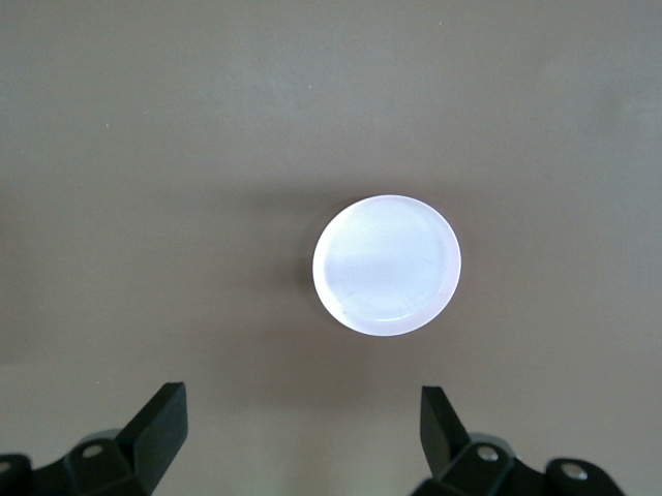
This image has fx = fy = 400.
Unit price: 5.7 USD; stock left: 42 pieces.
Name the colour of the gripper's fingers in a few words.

Black with silver screws

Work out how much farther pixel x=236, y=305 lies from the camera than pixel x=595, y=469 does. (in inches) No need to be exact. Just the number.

17

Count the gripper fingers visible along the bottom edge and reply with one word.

Two

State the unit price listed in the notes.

The unit price is 5.7 USD.

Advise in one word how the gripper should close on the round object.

Gently

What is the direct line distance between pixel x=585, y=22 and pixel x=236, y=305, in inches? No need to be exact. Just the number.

21

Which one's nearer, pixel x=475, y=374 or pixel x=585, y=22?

pixel x=585, y=22

